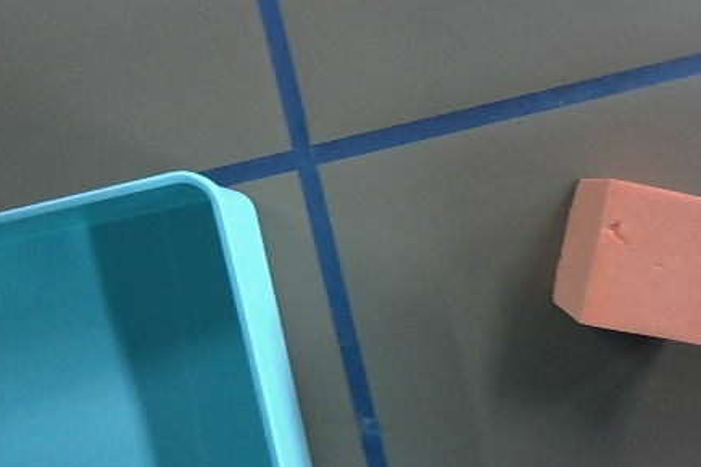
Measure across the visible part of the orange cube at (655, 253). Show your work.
Real size ≈ 5.9 cm
Endpoints: (640, 333), (668, 191)
Size in pixels = √((668 − 640)² + (333 − 191)²) = 145 px
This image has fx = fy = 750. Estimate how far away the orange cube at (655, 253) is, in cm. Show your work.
Distance from the camera = focal length × real size ÷ size in pixels = 750 × 5.9 ÷ 145 = 30.5 cm
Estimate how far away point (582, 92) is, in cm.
36.2
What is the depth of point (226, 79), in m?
0.361
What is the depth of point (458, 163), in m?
0.364
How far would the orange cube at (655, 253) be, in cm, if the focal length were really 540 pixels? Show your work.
Distance from the camera = focal length × real size ÷ size in pixels = 540 × 5.9 ÷ 145 = 22.0 cm
